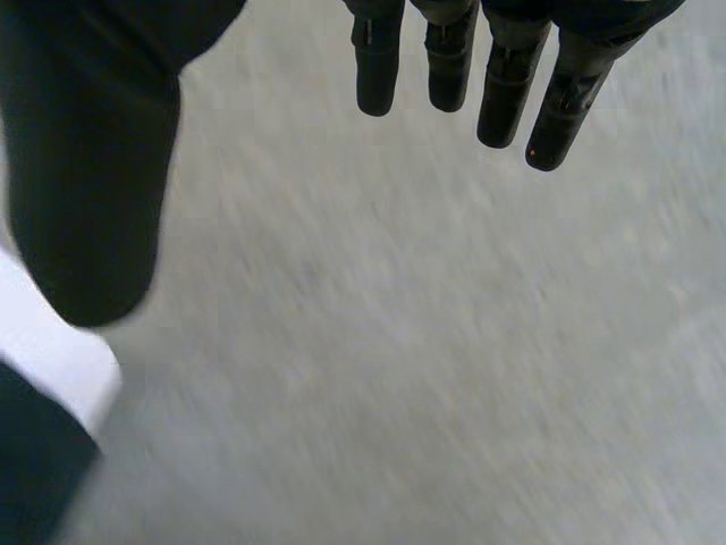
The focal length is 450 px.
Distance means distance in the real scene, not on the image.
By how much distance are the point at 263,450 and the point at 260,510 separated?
0.119 metres

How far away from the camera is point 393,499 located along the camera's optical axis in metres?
0.743

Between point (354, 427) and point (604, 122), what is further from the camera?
point (354, 427)

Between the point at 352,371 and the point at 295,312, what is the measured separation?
0.126m

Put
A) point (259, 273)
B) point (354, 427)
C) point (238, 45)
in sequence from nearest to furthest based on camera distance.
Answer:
point (238, 45) → point (259, 273) → point (354, 427)

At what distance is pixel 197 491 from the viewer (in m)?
0.681

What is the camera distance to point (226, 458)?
669 millimetres

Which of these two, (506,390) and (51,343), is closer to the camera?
(51,343)

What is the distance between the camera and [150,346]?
59.5 cm

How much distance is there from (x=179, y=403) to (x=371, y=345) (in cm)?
28.3

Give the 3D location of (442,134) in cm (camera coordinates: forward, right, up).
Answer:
(56.2, 10.6, 16.9)

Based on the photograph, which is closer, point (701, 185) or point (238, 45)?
point (238, 45)

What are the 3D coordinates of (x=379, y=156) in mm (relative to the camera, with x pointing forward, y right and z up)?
(559, 26, 141)

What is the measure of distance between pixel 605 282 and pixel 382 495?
490 millimetres

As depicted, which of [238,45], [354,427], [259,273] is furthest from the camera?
[354,427]

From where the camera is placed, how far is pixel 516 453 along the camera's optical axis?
0.750 metres

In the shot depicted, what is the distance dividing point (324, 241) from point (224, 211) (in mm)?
131

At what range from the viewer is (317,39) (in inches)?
19.91

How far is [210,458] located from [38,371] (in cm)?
29.3

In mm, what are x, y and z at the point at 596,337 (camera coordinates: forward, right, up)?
(692, 369, -107)

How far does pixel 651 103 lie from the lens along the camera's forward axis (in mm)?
579

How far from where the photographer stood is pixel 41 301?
0.525 meters

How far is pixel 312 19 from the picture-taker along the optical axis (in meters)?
0.499
